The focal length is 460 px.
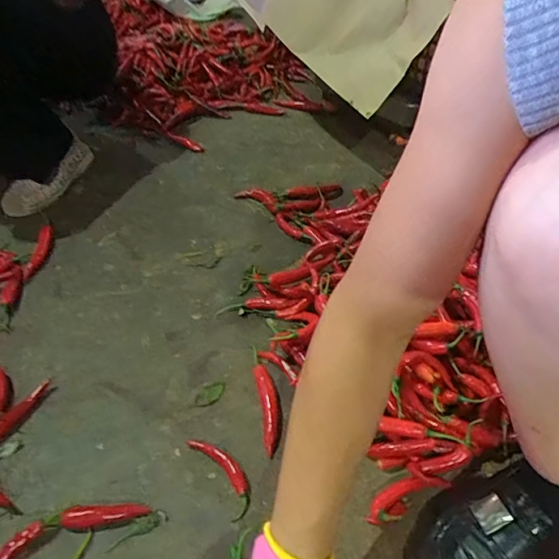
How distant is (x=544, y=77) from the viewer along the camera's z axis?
195 millimetres

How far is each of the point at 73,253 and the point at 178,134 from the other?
1.494ft

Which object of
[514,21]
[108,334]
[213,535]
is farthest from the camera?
[108,334]

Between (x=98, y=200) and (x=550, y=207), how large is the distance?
92.8 cm

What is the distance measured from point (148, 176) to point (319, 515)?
83.4cm

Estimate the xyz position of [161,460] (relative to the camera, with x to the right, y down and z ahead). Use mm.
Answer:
(-141, 216, 554)

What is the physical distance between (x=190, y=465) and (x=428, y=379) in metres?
0.305

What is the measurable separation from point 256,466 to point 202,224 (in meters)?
0.493

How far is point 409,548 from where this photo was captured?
0.476 meters

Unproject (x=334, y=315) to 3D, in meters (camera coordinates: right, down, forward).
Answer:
(0.041, 0.027, 0.345)

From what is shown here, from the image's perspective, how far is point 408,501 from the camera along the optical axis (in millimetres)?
514

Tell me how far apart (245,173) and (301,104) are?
38.6 cm

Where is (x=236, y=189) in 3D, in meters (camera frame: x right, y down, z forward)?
(-0.090, -0.189, 0.980)

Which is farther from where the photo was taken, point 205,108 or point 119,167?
point 205,108

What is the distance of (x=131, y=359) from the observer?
66.5 centimetres

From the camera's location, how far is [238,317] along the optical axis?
71.3cm

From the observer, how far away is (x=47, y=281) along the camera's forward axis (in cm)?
77.9

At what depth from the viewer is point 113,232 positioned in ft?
2.841

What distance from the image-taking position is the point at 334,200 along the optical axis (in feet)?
3.007

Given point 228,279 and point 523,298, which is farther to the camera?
point 228,279

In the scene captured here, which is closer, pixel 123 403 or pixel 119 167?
pixel 123 403

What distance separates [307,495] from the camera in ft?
1.154

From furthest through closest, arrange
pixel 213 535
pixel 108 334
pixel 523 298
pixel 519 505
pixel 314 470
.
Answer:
pixel 108 334, pixel 213 535, pixel 519 505, pixel 314 470, pixel 523 298
